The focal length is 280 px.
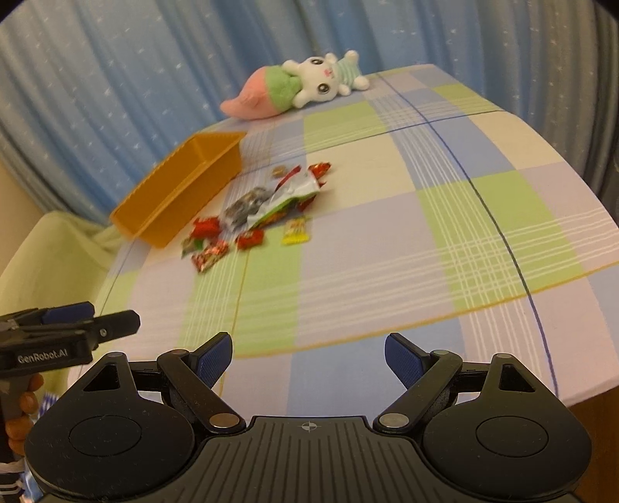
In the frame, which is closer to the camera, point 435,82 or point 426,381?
point 426,381

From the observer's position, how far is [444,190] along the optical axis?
31.1cm

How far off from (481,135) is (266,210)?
1.132 ft

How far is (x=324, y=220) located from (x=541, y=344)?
0.890ft

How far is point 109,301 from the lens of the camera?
0.417 m

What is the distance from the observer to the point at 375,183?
361 mm

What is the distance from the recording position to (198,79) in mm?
740

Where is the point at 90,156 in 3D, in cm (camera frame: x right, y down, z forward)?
(-94.3, -48.3, 92.2)

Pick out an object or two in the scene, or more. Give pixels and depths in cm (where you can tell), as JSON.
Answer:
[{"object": "opened foil bag", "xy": [288, 197], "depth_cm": 34.6}, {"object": "white bunny", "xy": [297, 86], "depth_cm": 58.1}, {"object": "empty orange tray", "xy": [182, 185]}]

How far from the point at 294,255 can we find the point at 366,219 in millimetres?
91

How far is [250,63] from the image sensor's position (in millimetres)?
760

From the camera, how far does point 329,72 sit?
55.5 cm

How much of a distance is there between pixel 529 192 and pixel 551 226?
58 mm

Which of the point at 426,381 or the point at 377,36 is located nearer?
the point at 426,381

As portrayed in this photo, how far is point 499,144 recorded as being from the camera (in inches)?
12.87

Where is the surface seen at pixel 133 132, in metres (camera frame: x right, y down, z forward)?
(-0.652, -0.505, 0.850)

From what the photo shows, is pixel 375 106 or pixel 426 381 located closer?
pixel 426 381

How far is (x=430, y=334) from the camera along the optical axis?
21.8 centimetres
